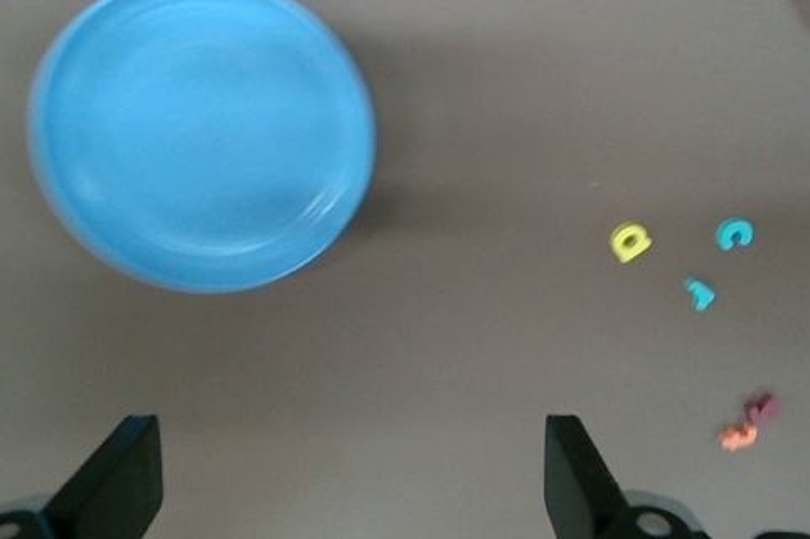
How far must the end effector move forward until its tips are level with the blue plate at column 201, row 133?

About 251 mm

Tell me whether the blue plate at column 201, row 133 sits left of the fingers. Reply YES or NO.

YES

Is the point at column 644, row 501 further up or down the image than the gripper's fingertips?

Down

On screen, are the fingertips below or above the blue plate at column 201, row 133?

Below

